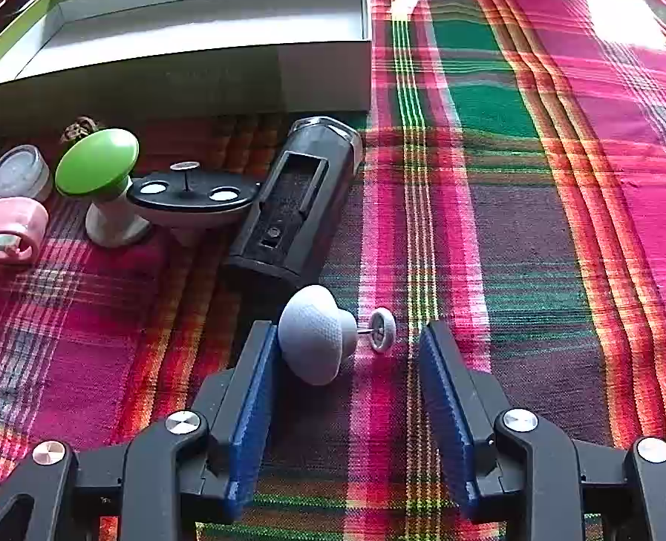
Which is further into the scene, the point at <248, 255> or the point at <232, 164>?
The point at <232, 164>.
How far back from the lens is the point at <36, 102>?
7.1 inches.
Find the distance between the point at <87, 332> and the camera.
5.4 inches.
